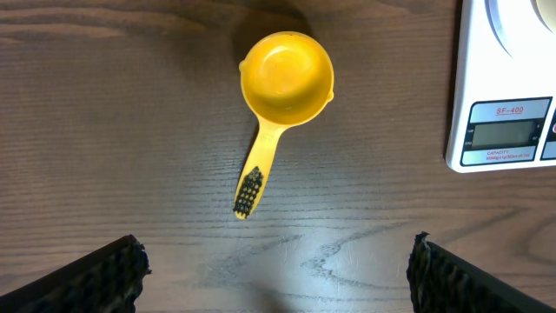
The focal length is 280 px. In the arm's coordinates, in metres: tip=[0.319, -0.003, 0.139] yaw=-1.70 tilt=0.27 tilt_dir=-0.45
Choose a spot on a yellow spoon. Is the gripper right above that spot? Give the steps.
Yellow spoon: pixel (285, 74)
Where the gripper would land: (264, 167)
Error right in the image ≈ 0.017 m
Error up in the image ≈ 0.072 m
Image right, in the arm's axes = (cos(yaw), sin(yaw)) = (cos(-1.70), sin(-1.70)) = (-0.129, -0.992)
Image up, in the arm's axes = (-sin(yaw), cos(yaw)) = (0.992, -0.129)
Move = error right · image right + error up · image up = 0.017 · (-0.129, -0.992) + 0.072 · (0.992, -0.129) = (0.069, -0.026) m
Goal = tip + move = (0.319, -0.003) + (0.069, -0.026) = (0.388, -0.029) m
Length of the move = √(0.069² + (-0.026)²) = 0.074 m
Lined up (within 0.02 m)? 0.074 ≥ 0.02, so no
